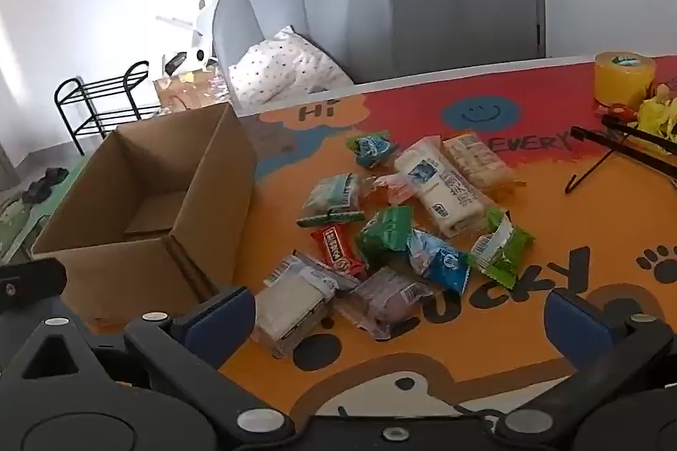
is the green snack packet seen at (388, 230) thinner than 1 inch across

no

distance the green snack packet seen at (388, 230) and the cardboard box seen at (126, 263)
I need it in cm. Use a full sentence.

The segment joining the green snack packet seen at (388, 230) and the cardboard box seen at (126, 263) has a length of 20.2 centimeters.

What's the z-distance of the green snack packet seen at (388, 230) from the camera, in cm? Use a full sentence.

The camera is separated from the green snack packet seen at (388, 230) by 34.7 centimeters.

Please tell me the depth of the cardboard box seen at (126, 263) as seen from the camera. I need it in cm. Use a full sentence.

From where the picture was taken, the cardboard box seen at (126, 263) is about 29.0 centimeters away.

